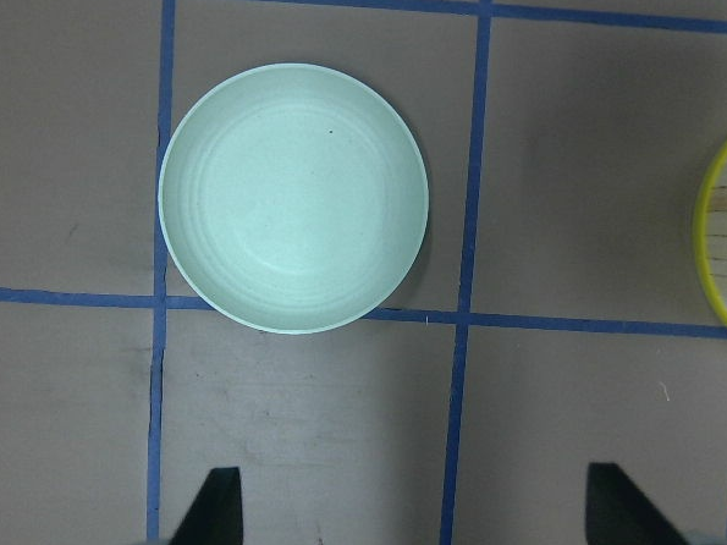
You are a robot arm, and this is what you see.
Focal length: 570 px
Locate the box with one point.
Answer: box not found
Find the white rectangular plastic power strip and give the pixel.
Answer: no white rectangular plastic power strip in view
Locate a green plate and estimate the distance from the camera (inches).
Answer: (293, 197), 17 inches
